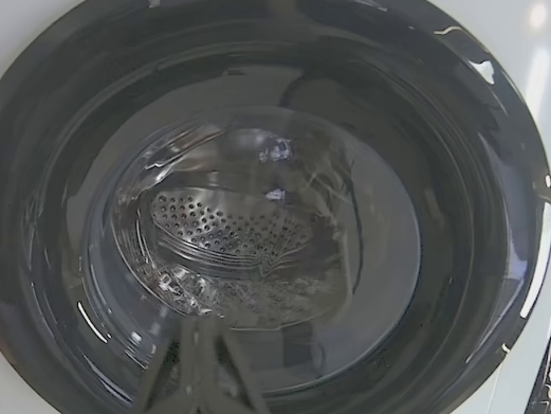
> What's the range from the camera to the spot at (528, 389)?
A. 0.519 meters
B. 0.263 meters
A. 0.519 meters
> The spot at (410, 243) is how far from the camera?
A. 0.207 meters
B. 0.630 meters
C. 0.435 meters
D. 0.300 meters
C. 0.435 meters
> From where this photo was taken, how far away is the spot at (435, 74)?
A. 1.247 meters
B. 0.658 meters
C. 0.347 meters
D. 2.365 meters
C. 0.347 meters
